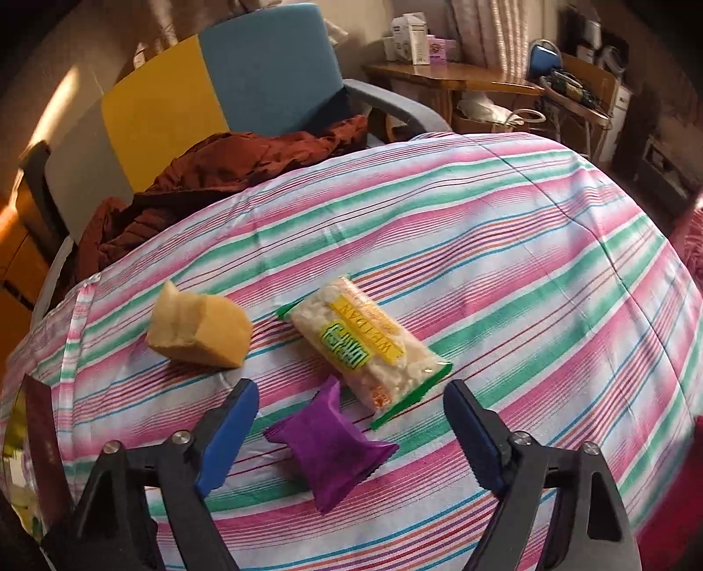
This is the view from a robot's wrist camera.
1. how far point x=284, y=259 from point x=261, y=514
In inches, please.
8.1 inches
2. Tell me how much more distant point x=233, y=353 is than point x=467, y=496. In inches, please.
2.2 inches
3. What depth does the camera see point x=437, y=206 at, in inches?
9.6 inches
